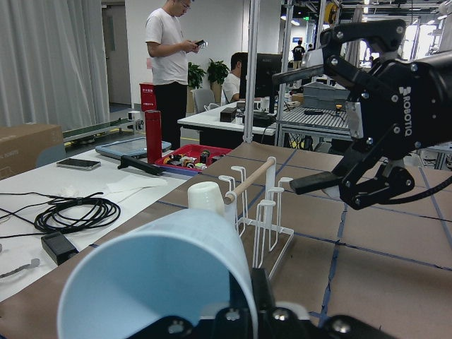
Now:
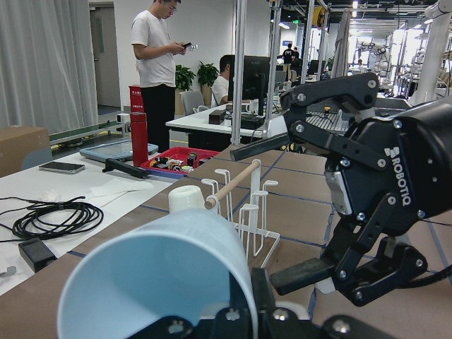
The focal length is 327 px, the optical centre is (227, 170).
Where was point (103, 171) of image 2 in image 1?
[118, 167]
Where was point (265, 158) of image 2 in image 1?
[278, 156]
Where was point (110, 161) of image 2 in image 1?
[125, 158]
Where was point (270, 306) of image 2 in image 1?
on the gripper
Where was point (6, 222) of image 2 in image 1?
[28, 216]
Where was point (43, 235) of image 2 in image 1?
[64, 229]
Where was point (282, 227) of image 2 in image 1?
[296, 223]
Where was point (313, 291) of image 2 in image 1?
[327, 285]
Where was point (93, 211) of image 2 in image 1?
[111, 207]
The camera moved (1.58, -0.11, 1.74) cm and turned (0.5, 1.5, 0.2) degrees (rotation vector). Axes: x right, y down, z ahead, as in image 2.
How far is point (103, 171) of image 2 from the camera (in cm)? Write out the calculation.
Same point in image 1: (118, 167)
Lens distortion: small
With the camera's turn undone = (118, 167) rotated by (-0.5, -1.5, -0.2) degrees = (108, 170)
Parallax in x = 108 - 103 = 5 px, too small to triangulate
Depth ≈ 130.9 cm
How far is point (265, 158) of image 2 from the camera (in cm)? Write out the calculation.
Same point in image 1: (278, 156)
Lens distortion: small
With the camera's turn undone = (278, 156) rotated by (-0.5, -1.5, -0.2) degrees = (269, 159)
Parallax in x = 269 - 265 = 4 px, too small to triangulate
Depth ≈ 132.2 cm
